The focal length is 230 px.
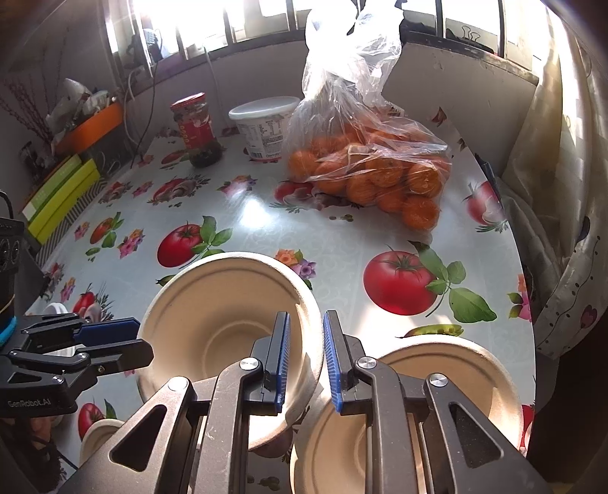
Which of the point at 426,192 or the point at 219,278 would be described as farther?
the point at 426,192

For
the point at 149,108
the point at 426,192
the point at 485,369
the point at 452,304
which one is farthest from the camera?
the point at 149,108

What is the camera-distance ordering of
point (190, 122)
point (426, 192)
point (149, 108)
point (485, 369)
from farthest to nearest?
point (149, 108) > point (190, 122) > point (426, 192) > point (485, 369)

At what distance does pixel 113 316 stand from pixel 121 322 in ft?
0.34

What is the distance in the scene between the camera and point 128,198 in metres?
0.37

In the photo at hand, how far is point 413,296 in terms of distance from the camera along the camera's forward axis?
181 millimetres

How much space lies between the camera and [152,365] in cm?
12.4

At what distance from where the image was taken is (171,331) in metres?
0.15

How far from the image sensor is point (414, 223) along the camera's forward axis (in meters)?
0.22

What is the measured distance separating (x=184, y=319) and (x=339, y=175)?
0.673 feet

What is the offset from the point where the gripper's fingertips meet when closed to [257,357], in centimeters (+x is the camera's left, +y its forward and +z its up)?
(1.9, -4.5, -0.2)

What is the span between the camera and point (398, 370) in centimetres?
11.1

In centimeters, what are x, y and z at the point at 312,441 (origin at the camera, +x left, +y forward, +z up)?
(-0.4, 8.6, -8.7)

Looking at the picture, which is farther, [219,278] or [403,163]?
[403,163]

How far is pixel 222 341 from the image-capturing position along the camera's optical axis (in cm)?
17.1

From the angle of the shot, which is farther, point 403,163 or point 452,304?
point 403,163

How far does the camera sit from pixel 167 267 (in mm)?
236

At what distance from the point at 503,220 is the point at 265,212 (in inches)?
11.04

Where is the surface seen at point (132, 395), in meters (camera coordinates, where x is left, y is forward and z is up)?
(0.159, 0.144, -0.127)

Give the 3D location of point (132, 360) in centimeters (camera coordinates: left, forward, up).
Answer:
(10.6, 10.6, -6.3)

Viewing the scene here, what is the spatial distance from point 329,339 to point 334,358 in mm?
14

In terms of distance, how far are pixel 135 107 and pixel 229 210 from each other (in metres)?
0.58

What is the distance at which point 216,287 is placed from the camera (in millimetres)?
168

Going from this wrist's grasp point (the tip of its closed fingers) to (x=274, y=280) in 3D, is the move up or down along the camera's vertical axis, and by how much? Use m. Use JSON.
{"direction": "up", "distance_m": 0.022}

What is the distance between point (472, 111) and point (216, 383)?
1.783ft

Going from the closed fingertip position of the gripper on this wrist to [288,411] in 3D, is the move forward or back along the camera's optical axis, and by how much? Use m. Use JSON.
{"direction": "back", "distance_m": 0.032}

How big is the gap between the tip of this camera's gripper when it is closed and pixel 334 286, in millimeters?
74
